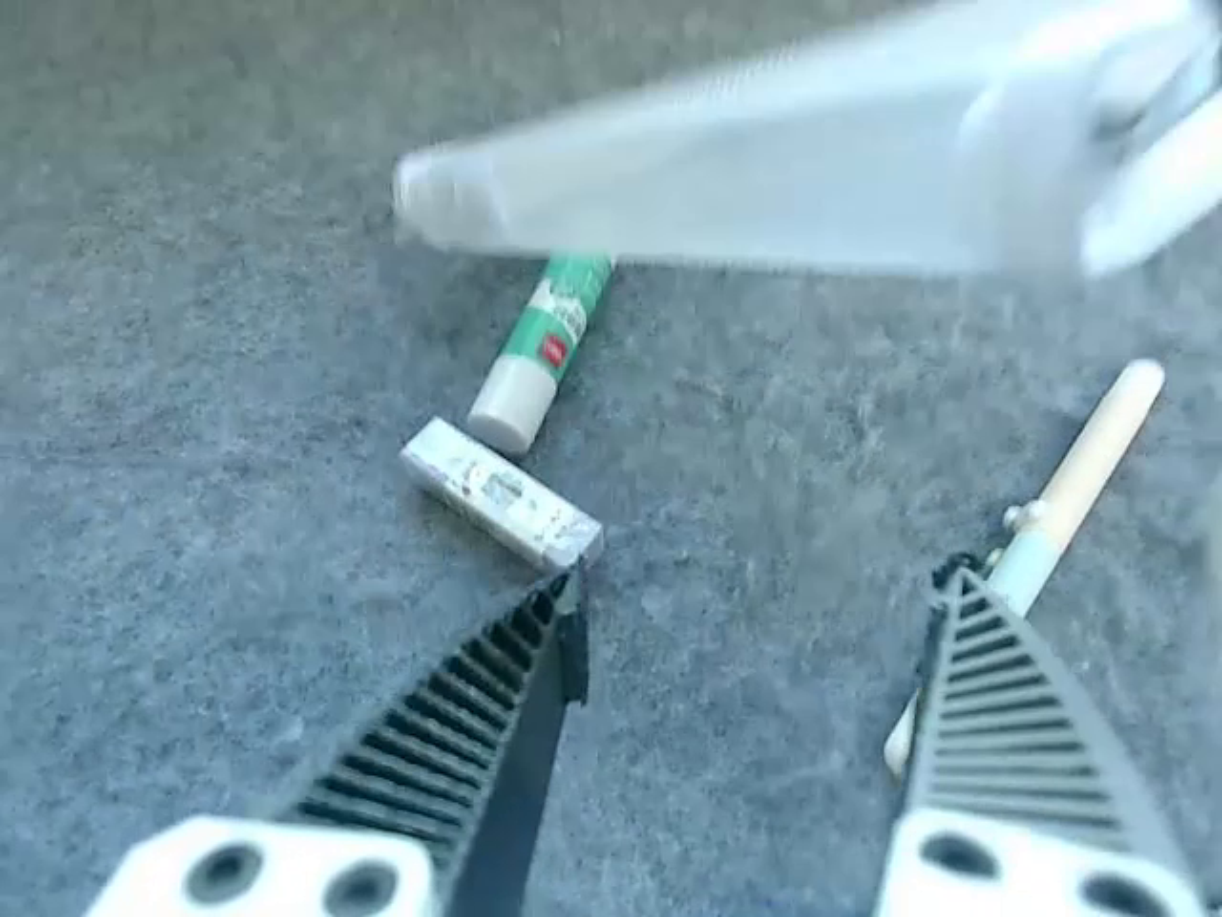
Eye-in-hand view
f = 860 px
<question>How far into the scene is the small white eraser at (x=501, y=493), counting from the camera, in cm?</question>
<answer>24.0 centimeters.</answer>
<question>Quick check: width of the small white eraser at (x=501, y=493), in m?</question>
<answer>0.019 meters.</answer>
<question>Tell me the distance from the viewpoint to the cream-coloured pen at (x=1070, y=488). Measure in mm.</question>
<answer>239 millimeters.</answer>
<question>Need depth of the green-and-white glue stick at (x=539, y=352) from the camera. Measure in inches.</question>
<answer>10.2 inches.</answer>
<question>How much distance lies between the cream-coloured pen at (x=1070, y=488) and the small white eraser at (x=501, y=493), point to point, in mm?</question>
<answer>157 millimeters.</answer>
